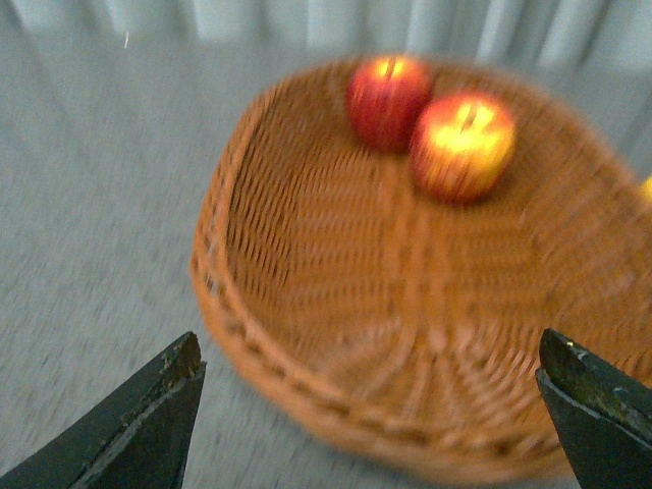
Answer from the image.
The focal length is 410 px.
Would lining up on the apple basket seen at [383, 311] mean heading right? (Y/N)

Y

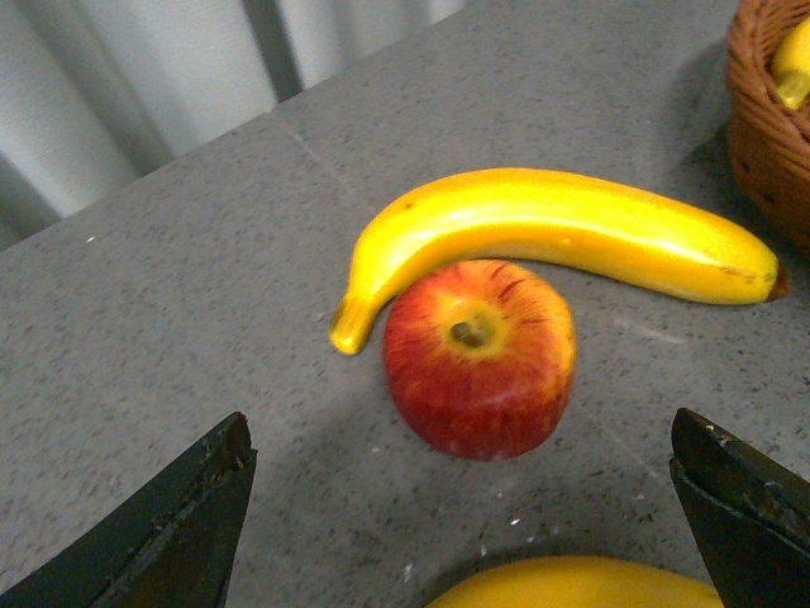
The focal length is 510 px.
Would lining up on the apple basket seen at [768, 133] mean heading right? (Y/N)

Y

